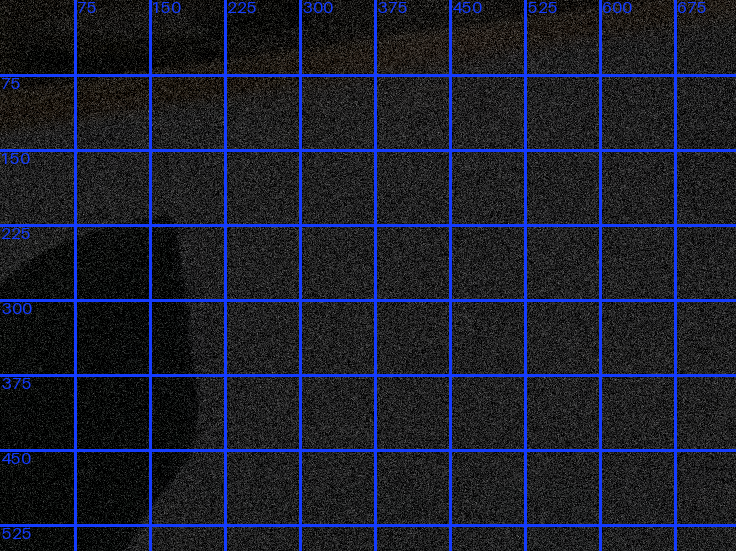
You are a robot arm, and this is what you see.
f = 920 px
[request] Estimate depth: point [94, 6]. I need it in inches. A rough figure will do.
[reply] 55 inches
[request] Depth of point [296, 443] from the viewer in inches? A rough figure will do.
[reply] 10 inches
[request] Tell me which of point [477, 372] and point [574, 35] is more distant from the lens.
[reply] point [574, 35]
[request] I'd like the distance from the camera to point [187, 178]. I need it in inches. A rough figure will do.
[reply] 14 inches
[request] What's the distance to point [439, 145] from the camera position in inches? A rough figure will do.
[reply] 15 inches
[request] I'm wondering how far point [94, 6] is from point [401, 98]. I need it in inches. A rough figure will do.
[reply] 44 inches
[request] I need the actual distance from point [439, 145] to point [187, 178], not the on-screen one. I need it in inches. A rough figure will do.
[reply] 4 inches
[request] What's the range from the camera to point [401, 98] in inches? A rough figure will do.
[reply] 17 inches
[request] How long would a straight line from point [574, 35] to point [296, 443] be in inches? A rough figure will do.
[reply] 14 inches
